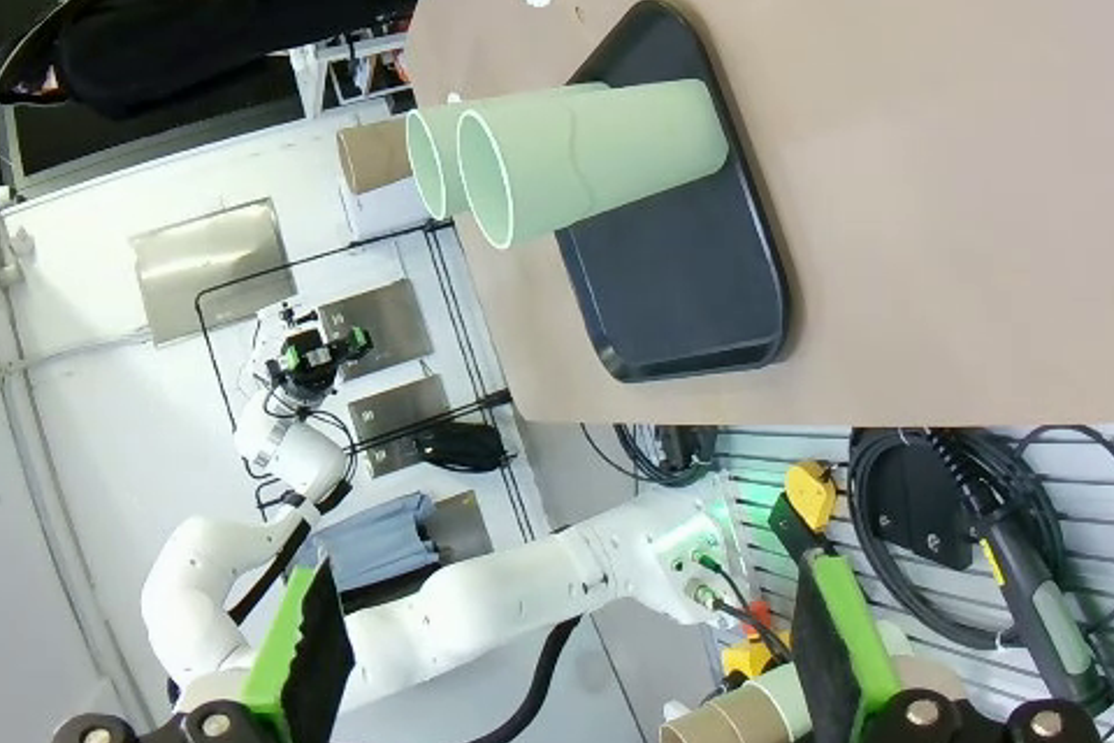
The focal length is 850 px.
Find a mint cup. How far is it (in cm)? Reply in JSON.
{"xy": [555, 161], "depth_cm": 47.4}
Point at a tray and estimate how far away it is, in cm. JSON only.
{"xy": [678, 282], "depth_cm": 65.0}
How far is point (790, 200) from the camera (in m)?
0.49
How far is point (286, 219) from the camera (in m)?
4.12
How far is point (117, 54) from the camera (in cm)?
206.4
